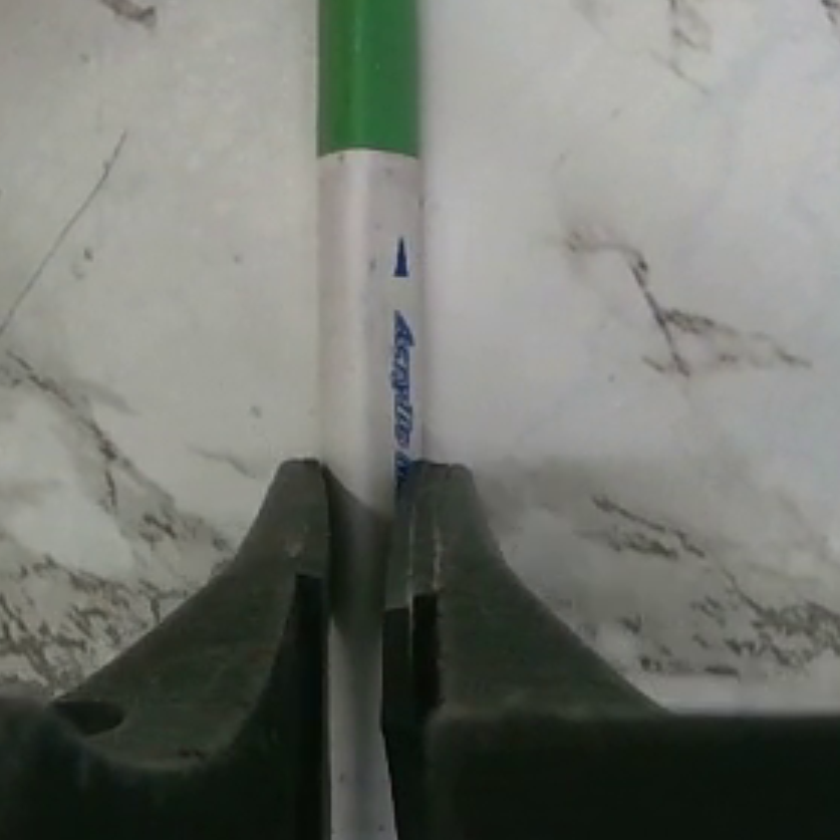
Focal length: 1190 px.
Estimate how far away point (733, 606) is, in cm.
15.1
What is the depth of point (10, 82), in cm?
15.7
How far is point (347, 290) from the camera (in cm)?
14.5
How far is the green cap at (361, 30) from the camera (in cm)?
14.9
